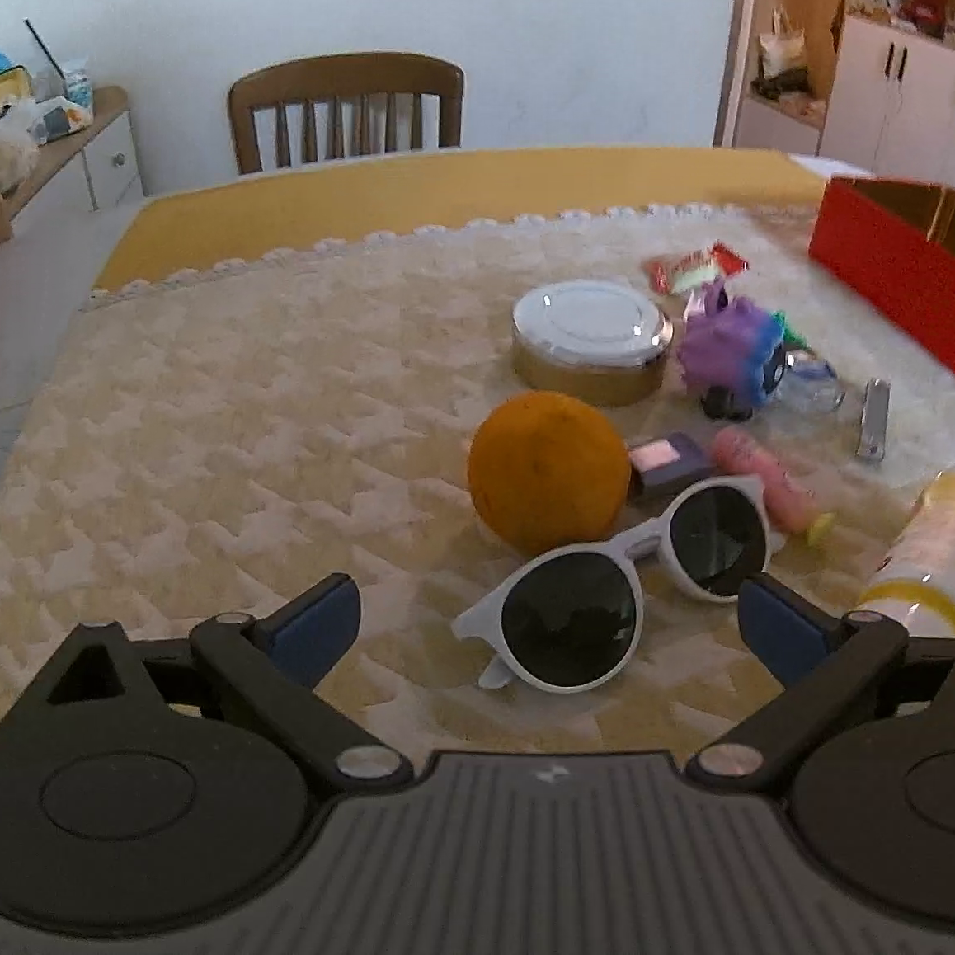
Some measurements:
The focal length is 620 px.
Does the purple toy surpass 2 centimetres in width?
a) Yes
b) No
a
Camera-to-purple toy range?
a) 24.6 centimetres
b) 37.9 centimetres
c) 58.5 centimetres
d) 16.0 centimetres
a
